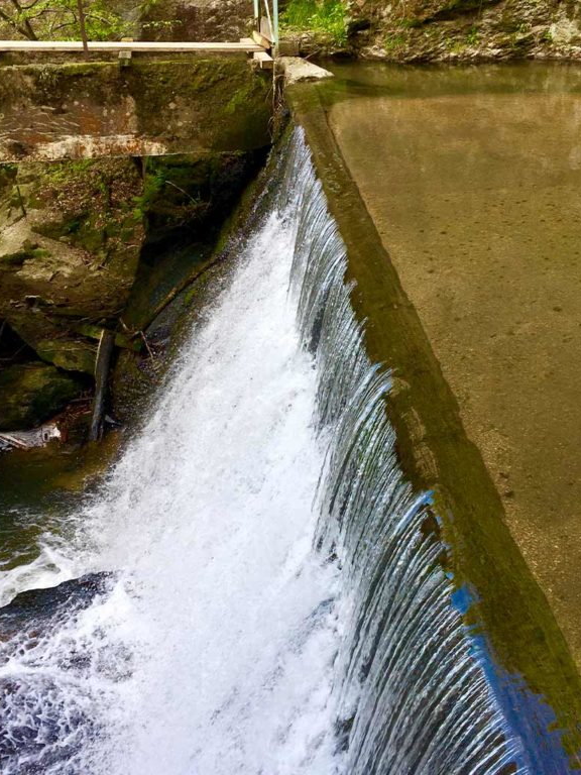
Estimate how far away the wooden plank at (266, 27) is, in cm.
714.8
